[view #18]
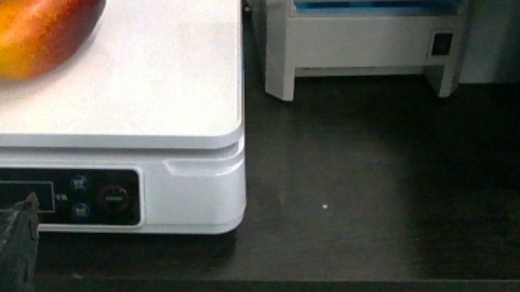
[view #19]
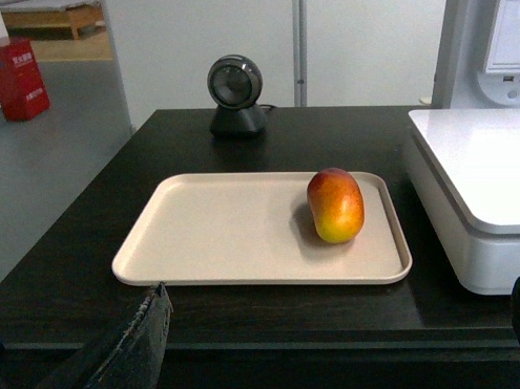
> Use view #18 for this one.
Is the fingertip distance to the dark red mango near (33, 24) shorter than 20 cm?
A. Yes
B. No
B.
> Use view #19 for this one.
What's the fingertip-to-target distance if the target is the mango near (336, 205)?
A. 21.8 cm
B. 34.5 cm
B.
